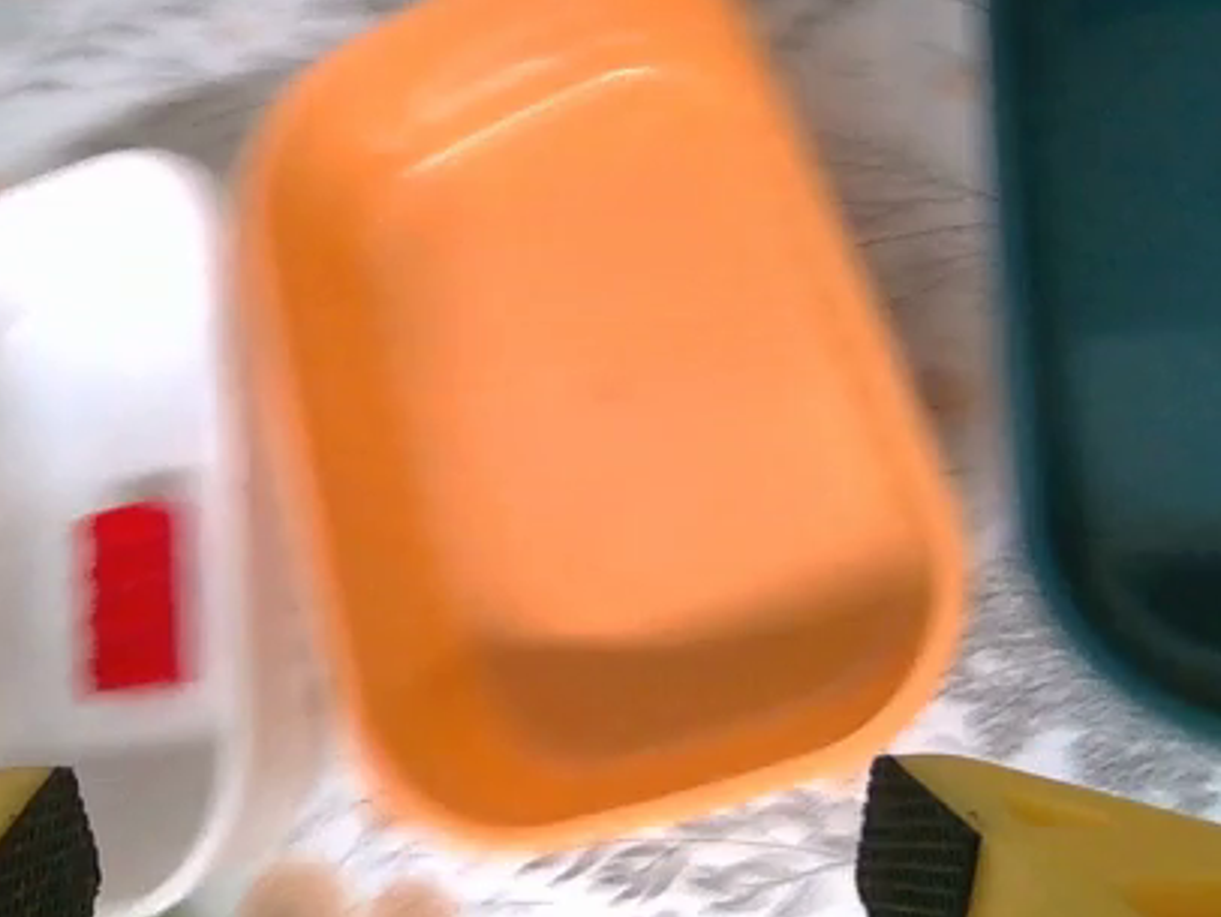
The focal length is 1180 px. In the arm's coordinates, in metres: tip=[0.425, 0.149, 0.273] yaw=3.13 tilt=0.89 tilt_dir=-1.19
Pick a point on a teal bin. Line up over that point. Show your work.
Teal bin: at (1180, 251)
Where the gripper would land: (882, 802)
Error right in the picture ~ 0.095 m
Error up in the picture ~ 0.136 m
Picture right, in the arm's axes = (cos(yaw), sin(yaw)) = (cos(3.13), sin(3.13)) = (-1.000, 0.012)
Picture up, in the arm's axes = (-sin(yaw), cos(yaw)) = (-0.012, -1.000)
Move = error right * picture right + error up * picture up = 0.095 * (-1.000, 0.012) + 0.136 * (-0.012, -1.000) = (-0.097, -0.135) m
New position = tip + move = (0.425, 0.149) + (-0.097, -0.135) = (0.328, 0.014) m
Length of the move = sqrt((-0.097)**2 + (-0.135)**2) = 0.166 m
Lined up already (within 0.02 m)? 0.166 >= 0.02, so no
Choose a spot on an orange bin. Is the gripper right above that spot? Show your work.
Orange bin: at (593, 374)
Where the gripper would land: (882, 802)
Error right in the picture ~ -0.071 m
Error up in the picture ~ 0.129 m
Picture right, in the arm's axes = (cos(yaw), sin(yaw)) = (cos(3.13), sin(3.13)) = (-1.000, 0.012)
Picture up, in the arm's axes = (-sin(yaw), cos(yaw)) = (-0.012, -1.000)
Move = error right * picture right + error up * picture up = -0.071 * (-1.000, 0.012) + 0.129 * (-0.012, -1.000) = (0.069, -0.130) m
New position = tip + move = (0.425, 0.149) + (0.069, -0.130) = (0.494, 0.019) m
Length of the move = sqrt(0.069**2 + (-0.130)**2) = 0.147 m
Lined up (within 0.02 m)? 0.147 >= 0.02, so no
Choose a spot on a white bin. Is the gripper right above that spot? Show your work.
White bin: at (10, 554)
Where the gripper would land: (882, 802)
Error right in the picture ~ -0.307 m
Error up in the picture ~ 0.095 m
Picture right, in the arm's axes = (cos(yaw), sin(yaw)) = (cos(3.13), sin(3.13)) = (-1.000, 0.012)
Picture up, in the arm's axes = (-sin(yaw), cos(yaw)) = (-0.012, -1.000)
Move = error right * picture right + error up * picture up = -0.307 * (-1.000, 0.012) + 0.095 * (-0.012, -1.000) = (0.306, -0.099) m
New position = tip + move = (0.425, 0.149) + (0.306, -0.099) = (0.731, 0.050) m
Length of the move = sqrt(0.306**2 + (-0.099)**2) = 0.322 m
Lined up (within 0.02 m)? 0.322 >= 0.02, so no
